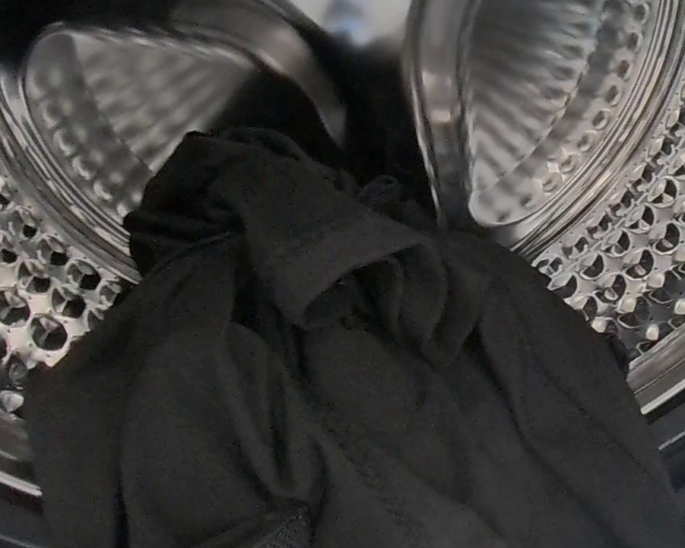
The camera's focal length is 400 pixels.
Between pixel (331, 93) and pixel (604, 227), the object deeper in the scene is pixel (604, 227).
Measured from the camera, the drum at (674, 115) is 229 mm away.
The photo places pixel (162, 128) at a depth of 270 mm.
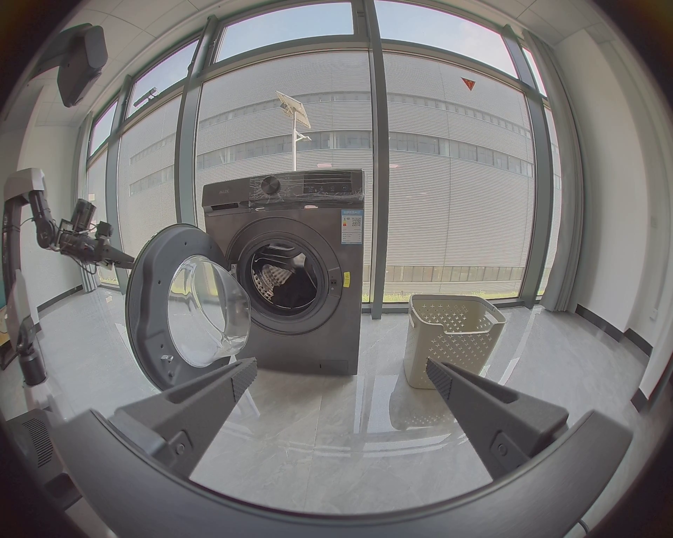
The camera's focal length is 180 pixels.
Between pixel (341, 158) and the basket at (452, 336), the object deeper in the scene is pixel (341, 158).
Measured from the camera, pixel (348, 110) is 969 mm away.
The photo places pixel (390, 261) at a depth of 1203 mm.
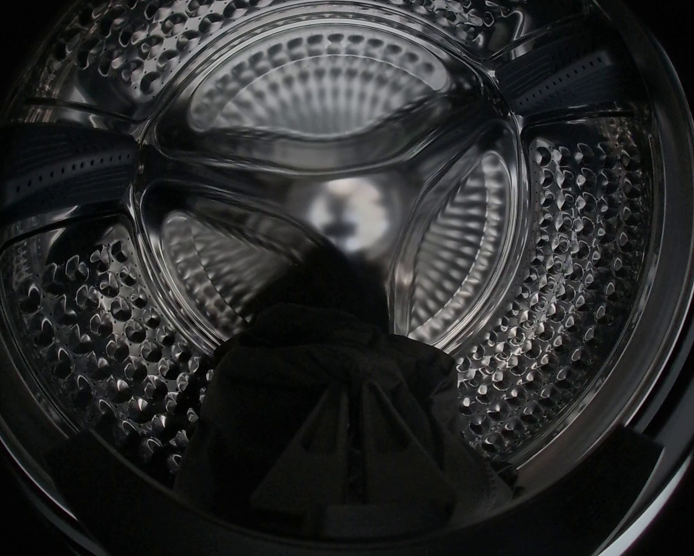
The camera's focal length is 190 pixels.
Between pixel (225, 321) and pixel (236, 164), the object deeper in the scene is pixel (225, 321).
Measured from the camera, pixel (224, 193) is 157 mm away.
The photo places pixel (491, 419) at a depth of 174 mm.
